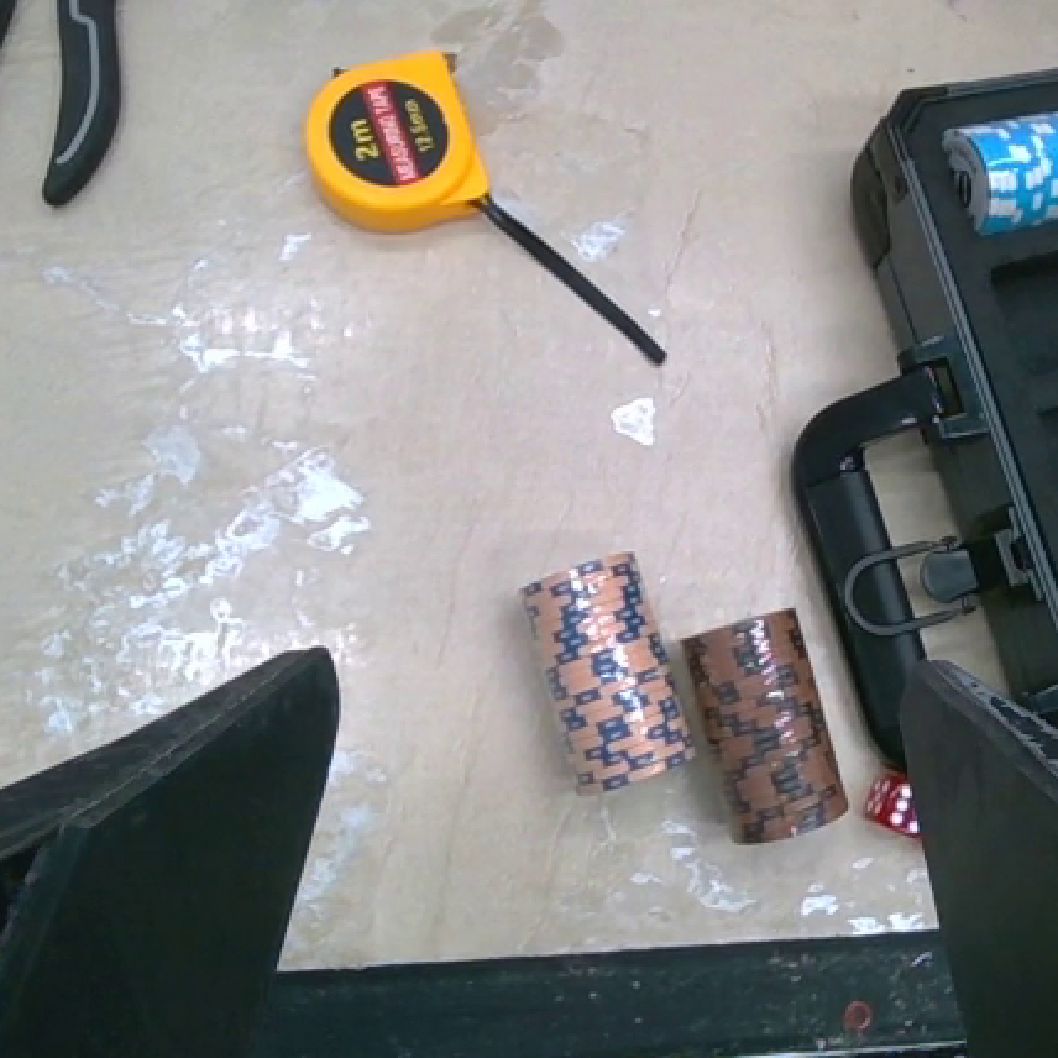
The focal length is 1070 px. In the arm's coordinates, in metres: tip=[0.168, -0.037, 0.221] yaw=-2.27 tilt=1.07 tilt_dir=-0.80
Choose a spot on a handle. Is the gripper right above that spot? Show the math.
Handle: pixel (77, 154)
Spot straight below the gripper: (525, 715)
Offset right in the image ≈ -0.155 m
Offset up in the image ≈ 0.180 m
Image right, in the arm's axes = (cos(yaw), sin(yaw)) = (cos(-2.27), sin(-2.27)) = (-0.644, -0.765)
Image up, in the arm's axes = (-sin(yaw), cos(yaw)) = (0.765, -0.644)
Move = offset right × image right + offset up × image up = -0.155 × (-0.644, -0.765) + 0.180 × (0.765, -0.644) = (0.238, 0.003) m
New position = tip + move = (0.168, -0.037) + (0.238, 0.003) = (0.406, -0.034) m
Length of the move = √(0.238² + 0.003²) = 0.238 m
Lined up (within 0.02 m)? 0.238 ≥ 0.02, so no
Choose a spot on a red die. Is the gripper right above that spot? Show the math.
Red die: pixel (886, 816)
Spot straight below the gripper: (525, 715)
Offset right in the image ≈ 0.122 m
Offset up in the image ≈ -0.033 m
Image right, in the arm's axes = (cos(yaw), sin(yaw)) = (cos(-2.27), sin(-2.27)) = (-0.644, -0.765)
Image up, in the arm's axes = (-sin(yaw), cos(yaw)) = (0.765, -0.644)
Move = offset right × image right + offset up × image up = 0.122 × (-0.644, -0.765) + (-0.033) × (0.765, -0.644) = (-0.104, -0.072) m
New position = tip + move = (0.168, -0.037) + (-0.104, -0.072) = (0.064, -0.109) m
Length of the move = √((-0.104)² + (-0.072)²) = 0.126 m
Lined up (within 0.02 m)? 0.126 ≥ 0.02, so no
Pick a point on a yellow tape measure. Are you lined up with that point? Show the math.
Yellow tape measure: pixel (399, 174)
Spot straight below the gripper: (525, 715)
Offset right in the image ≈ -0.051 m
Offset up in the image ≈ 0.179 m
Image right, in the arm's axes = (cos(yaw), sin(yaw)) = (cos(-2.27), sin(-2.27)) = (-0.644, -0.765)
Image up, in the arm's axes = (-sin(yaw), cos(yaw)) = (0.765, -0.644)
Move = offset right × image right + offset up × image up = -0.051 × (-0.644, -0.765) + 0.179 × (0.765, -0.644) = (0.170, -0.076) m
New position = tip + move = (0.168, -0.037) + (0.170, -0.076) = (0.338, -0.113) m
Length of the move = √(0.170² + (-0.076)²) = 0.186 m
Lined up (within 0.02 m)? 0.186 ≥ 0.02, so no
